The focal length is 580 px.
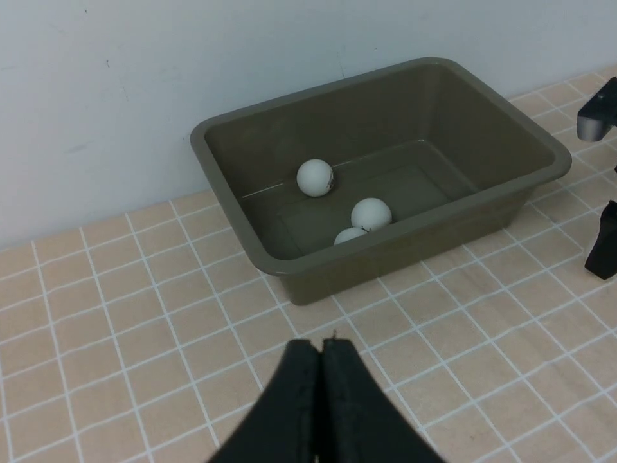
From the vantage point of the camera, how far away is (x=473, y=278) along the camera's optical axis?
54.6 centimetres

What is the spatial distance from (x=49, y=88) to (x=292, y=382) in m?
0.498

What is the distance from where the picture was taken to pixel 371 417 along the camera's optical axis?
85 millimetres

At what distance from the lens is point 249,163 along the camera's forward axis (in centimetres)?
61.5

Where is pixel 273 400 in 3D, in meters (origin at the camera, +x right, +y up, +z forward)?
(-0.005, -0.026, 0.090)

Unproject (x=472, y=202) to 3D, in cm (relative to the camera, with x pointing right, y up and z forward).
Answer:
(13.7, 2.4, 48.6)

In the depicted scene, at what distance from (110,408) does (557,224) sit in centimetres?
45.6

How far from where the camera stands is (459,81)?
0.623m

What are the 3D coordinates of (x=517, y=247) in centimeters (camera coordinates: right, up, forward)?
(20.6, -1.6, 57.3)

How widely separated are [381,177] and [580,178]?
0.719ft

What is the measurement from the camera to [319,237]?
0.587 metres

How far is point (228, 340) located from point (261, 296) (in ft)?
0.182

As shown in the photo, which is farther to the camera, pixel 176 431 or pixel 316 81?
pixel 316 81

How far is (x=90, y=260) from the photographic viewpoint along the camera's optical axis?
58.1 cm

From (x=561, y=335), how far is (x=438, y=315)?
10.3cm

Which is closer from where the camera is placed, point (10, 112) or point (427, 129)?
point (10, 112)

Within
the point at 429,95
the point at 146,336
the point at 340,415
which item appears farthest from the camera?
the point at 429,95

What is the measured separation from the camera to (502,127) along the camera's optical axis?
581 mm

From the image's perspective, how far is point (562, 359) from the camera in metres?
0.480

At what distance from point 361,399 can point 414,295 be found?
0.453 meters

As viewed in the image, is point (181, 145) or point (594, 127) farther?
point (181, 145)

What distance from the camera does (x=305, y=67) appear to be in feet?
1.983

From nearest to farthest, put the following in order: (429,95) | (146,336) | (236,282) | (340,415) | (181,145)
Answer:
(340,415) < (146,336) < (236,282) < (181,145) < (429,95)
